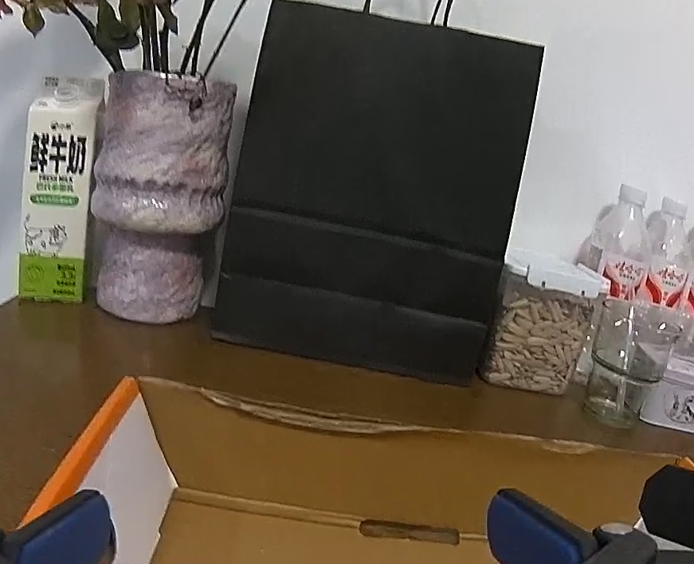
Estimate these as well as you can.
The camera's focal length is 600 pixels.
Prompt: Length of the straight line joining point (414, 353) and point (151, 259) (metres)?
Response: Best guess: 0.270 metres.

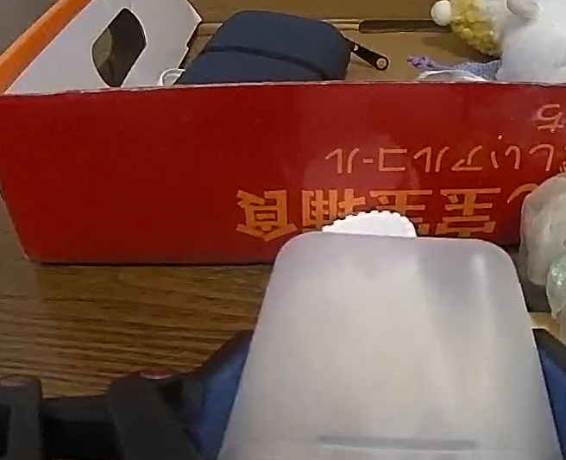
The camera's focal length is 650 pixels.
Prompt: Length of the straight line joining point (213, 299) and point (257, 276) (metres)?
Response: Best guess: 0.018 metres.

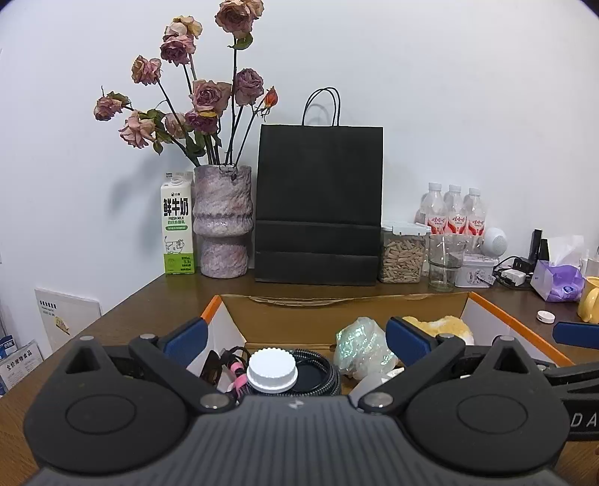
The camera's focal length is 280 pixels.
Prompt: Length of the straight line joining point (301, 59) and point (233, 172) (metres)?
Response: Best guess: 0.357 metres.

